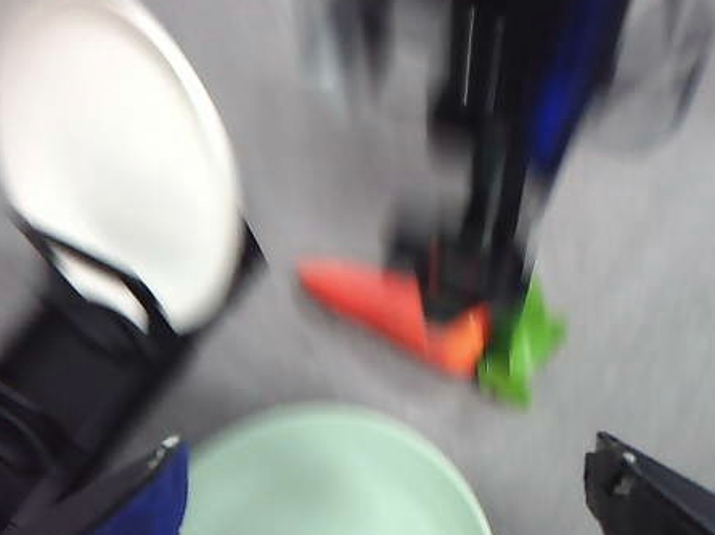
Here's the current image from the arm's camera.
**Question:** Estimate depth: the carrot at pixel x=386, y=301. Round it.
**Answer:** 44 centimetres.

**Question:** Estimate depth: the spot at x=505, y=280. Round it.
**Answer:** 34 centimetres.

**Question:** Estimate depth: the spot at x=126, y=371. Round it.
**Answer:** 48 centimetres.

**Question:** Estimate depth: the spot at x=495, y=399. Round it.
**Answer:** 42 centimetres.

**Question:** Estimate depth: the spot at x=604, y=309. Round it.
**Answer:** 44 centimetres.

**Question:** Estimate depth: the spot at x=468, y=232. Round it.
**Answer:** 33 centimetres.

